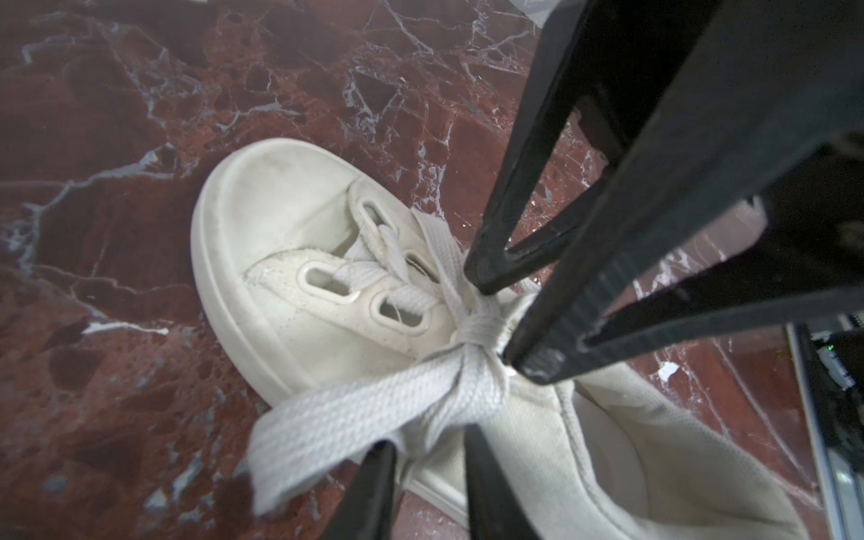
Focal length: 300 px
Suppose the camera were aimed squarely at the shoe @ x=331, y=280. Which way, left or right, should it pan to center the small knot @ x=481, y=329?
right
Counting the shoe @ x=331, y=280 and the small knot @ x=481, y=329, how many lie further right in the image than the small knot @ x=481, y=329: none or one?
none
